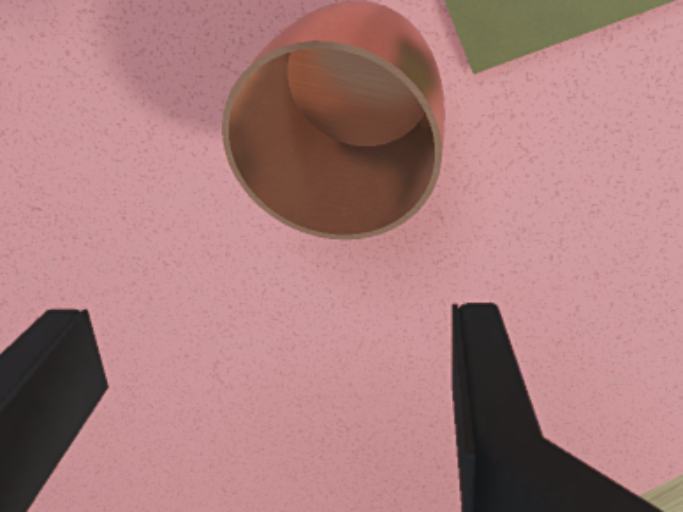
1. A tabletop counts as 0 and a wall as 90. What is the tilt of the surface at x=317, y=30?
89 deg
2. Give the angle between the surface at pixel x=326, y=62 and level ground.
0 deg
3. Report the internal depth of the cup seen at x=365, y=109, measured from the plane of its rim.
0.044 metres
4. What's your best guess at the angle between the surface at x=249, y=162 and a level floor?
89 deg
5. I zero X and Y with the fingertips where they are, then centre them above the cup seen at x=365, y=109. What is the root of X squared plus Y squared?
0.007 metres
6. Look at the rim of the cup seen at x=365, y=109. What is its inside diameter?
0.052 metres
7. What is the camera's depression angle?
51 deg
